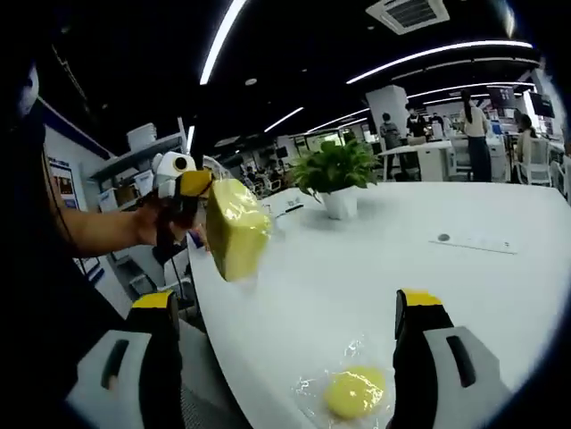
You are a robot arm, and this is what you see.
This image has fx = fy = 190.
I want to know how far the white table seen at 393,268 is from the camera. Give it in meters. Reply in plain English.
It's about 0.38 m away.
I want to know how far the point at 285,307 is from the camera. Give it in meters. Reply in plain English.
It's about 0.39 m away.
I want to know how far the yellow silicone block seen at 235,229 is from the camera. Give it in meters. Reply in plain English.
It's about 0.14 m away.
I want to know how far the potted plant seen at 335,175 is from the camera. Give it in meters. Reply in plain English.
It's about 0.70 m away.
I want to know how far the point at 290,112 is from the camera. Give it in meters. Reply in plain English.
It's about 5.15 m away.
I want to know how far the point at 424,119 is from the camera. Give it in meters. Reply in plain English.
It's about 2.92 m away.
